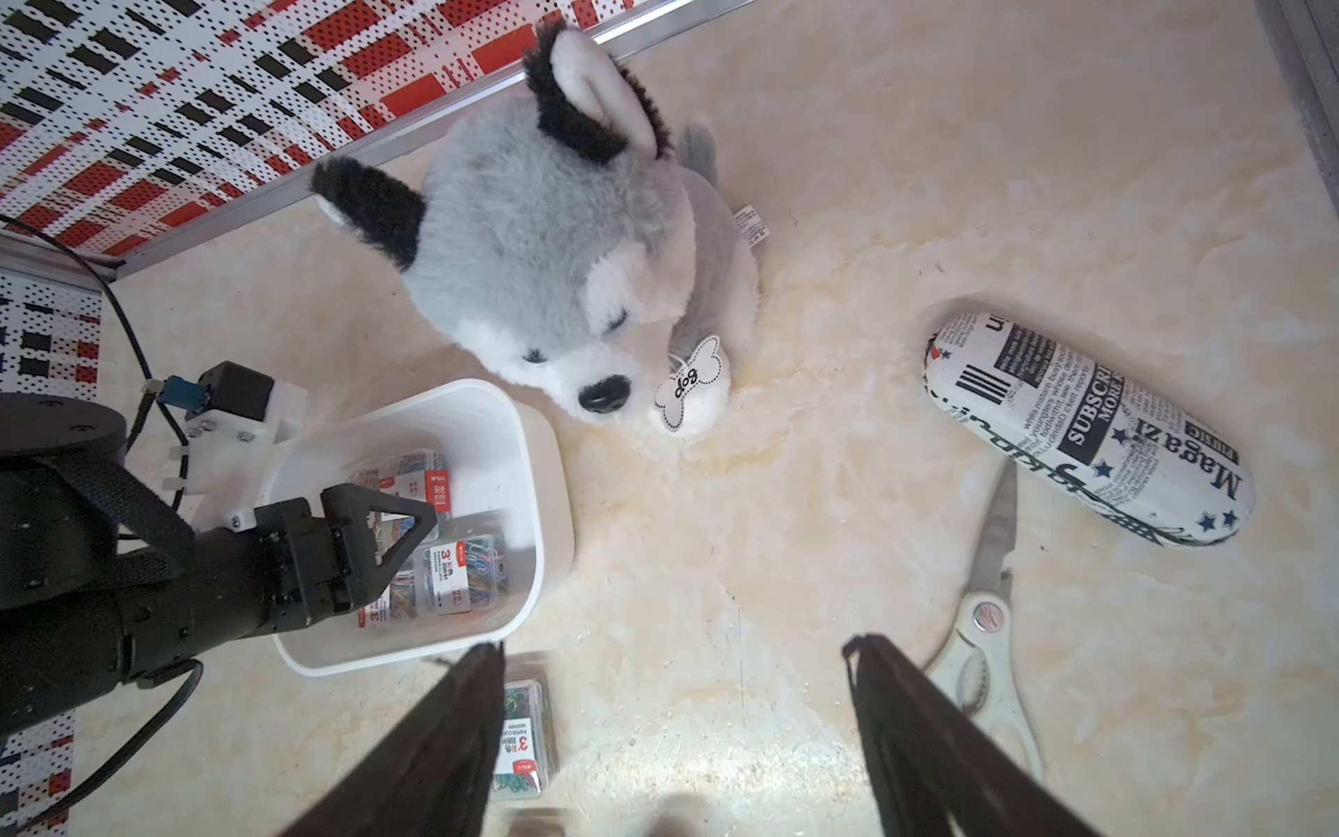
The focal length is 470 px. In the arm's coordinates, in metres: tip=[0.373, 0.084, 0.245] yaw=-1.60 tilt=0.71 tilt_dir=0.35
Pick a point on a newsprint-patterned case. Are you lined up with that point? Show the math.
Newsprint-patterned case: at (1086, 426)
Spot straight below the gripper: (782, 562)
Gap right in the image ≈ 0.162 m
Gap up in the image ≈ 0.074 m
Image right, in the arm's axes = (cos(yaw), sin(yaw)) = (cos(-1.60), sin(-1.60)) = (-0.029, -1.000)
Image up, in the arm's axes = (-sin(yaw), cos(yaw)) = (1.000, -0.029)
Move = gap right * image right + gap up * image up = 0.162 * (-0.029, -1.000) + 0.074 * (1.000, -0.029) = (0.069, -0.164) m
New position = tip + move = (0.373, 0.084) + (0.069, -0.164) = (0.442, -0.080) m
Length of the move = sqrt(0.069^2 + (-0.164)^2) = 0.178 m
Lined up (within 0.02 m)? 0.178 >= 0.02, so no
